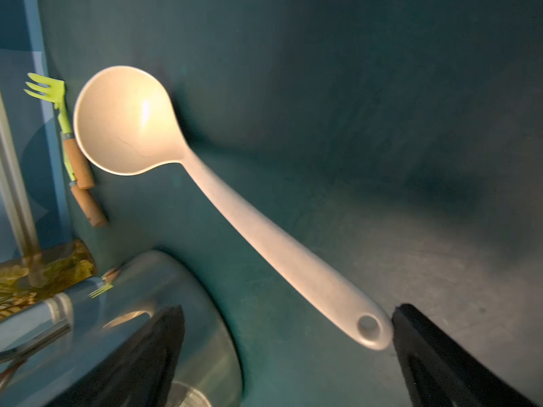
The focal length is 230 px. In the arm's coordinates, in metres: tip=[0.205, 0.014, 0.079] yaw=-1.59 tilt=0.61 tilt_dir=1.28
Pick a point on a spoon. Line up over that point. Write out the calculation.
Spoon: at (274, 254)
Going straight down, the gripper lands at: (306, 296)
Gap right in the image ≈ -0.022 m
Gap up in the image ≈ 0.013 m
Image right, in the arm's axes = (cos(yaw), sin(yaw)) = (cos(-1.59), sin(-1.59)) = (-0.019, -1.000)
Image up, in the arm's axes = (-sin(yaw), cos(yaw)) = (1.000, -0.019)
Move = gap right · image right + gap up · image up = -0.022 · (-0.019, -1.000) + 0.013 · (1.000, -0.019) = (0.013, 0.022) m
Target = tip + move = (0.205, 0.014) + (0.013, 0.022) = (0.218, 0.036) m
Distance to move = √(0.013² + 0.022²) = 0.026 m
Lined up already (within 0.02 m)? 0.026 ≥ 0.02, so no
